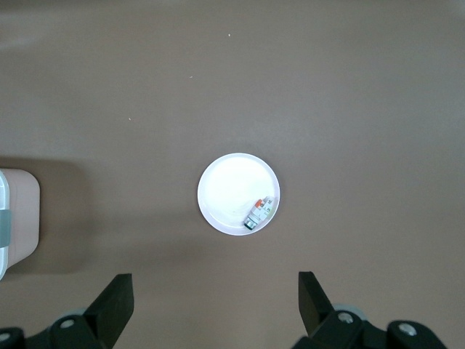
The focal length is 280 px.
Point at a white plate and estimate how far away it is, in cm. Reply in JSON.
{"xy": [226, 190], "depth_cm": 64.1}
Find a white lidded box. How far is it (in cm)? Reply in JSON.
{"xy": [17, 218], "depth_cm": 52.7}
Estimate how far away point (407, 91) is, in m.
0.655
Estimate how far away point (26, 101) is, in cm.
62.0
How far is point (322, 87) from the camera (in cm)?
64.7
